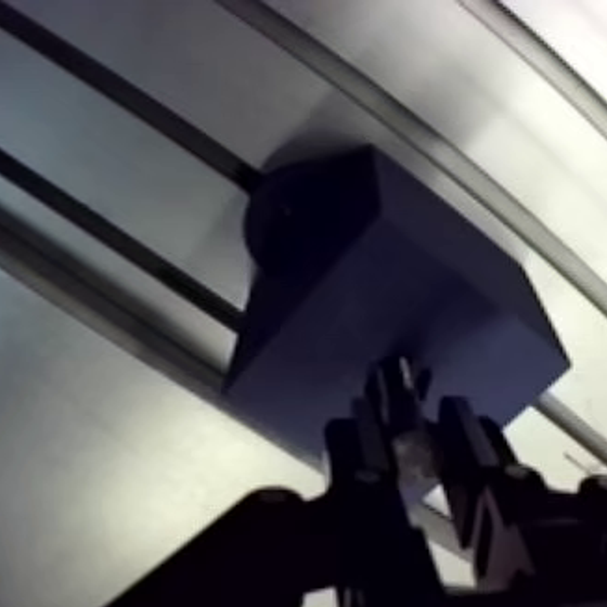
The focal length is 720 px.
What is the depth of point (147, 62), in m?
0.226
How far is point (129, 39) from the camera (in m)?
0.222
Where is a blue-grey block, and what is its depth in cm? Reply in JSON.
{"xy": [385, 283], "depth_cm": 18.5}
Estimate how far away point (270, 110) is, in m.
0.232
